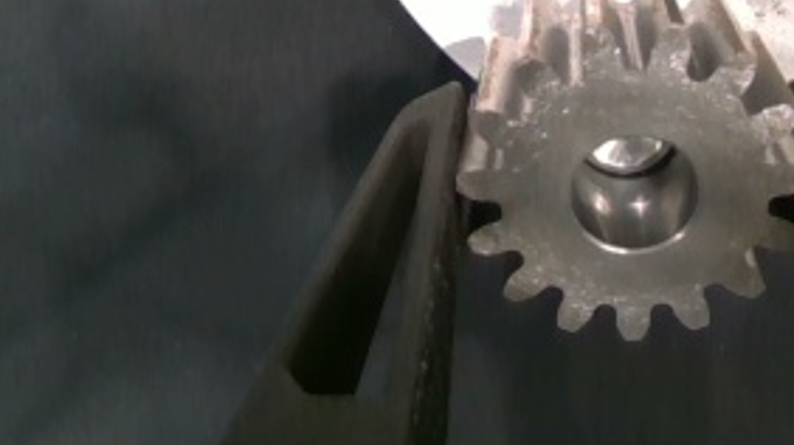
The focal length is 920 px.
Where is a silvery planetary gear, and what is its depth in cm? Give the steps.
Position in the image: (665, 223)
Edge pixels: (471, 109), (784, 195)
Apparent size = sqrt((784 - 471)^2 + (195 - 109)^2) = 325 px
Physical size ≈ 3.7 cm
Depth = focal length * physical size / apparent size = 920 * 3.7 / 325 = 10.5 cm
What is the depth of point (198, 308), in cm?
18.5
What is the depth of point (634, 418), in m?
0.18
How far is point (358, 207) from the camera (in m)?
0.10
